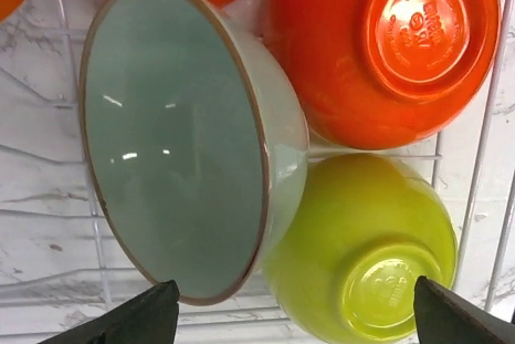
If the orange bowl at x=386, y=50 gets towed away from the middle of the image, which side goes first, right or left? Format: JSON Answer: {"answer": "right"}
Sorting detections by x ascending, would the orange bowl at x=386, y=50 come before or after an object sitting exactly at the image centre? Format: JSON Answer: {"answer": "after"}
